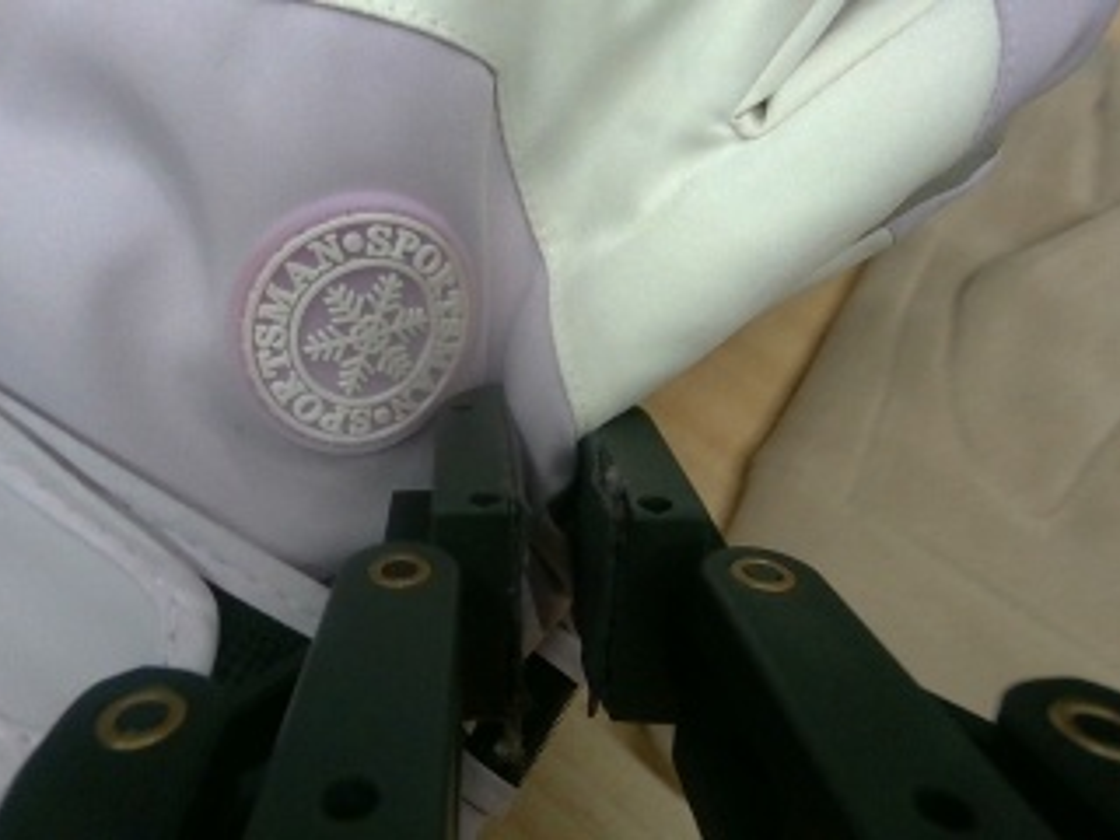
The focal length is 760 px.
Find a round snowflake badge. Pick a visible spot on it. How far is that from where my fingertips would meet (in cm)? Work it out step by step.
Where the fingertips would meet: pixel (521, 463), depth ~ 11.2 cm
Round snowflake badge: pixel (355, 306), depth ~ 9.0 cm
Ahead = object depth - fingertip depth = 9.0 - 11.2 = -2.2 cm
Right of the fingertips ~ -2.1 cm
Down from the fingertips ~ -2.0 cm
Total distance = sqrt(ahead**2 + right**2 + down**2) = sqrt((-2.2)**2 + (-2.1)**2 + (-2.0)**2) = 3.6 cm
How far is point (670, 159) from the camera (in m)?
0.09
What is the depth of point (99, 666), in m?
0.08
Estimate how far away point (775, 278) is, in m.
0.09
